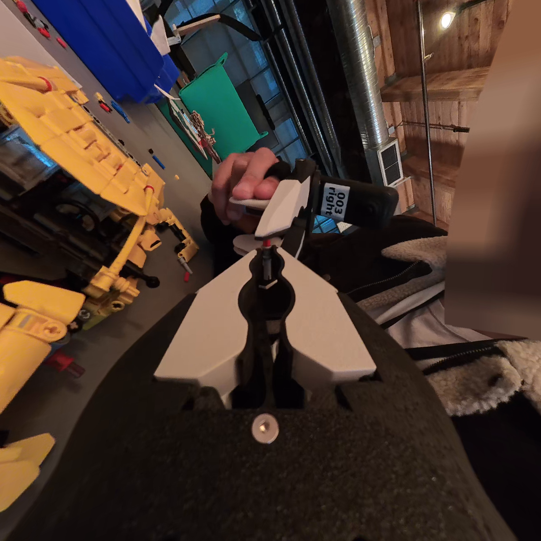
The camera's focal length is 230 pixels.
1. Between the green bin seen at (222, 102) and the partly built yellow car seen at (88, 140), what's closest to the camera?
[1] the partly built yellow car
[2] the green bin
[1] the partly built yellow car
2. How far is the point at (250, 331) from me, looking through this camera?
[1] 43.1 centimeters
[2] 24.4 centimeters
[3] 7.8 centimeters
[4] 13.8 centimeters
[3] 7.8 centimeters
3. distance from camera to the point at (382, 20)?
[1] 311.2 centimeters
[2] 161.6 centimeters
[1] 311.2 centimeters
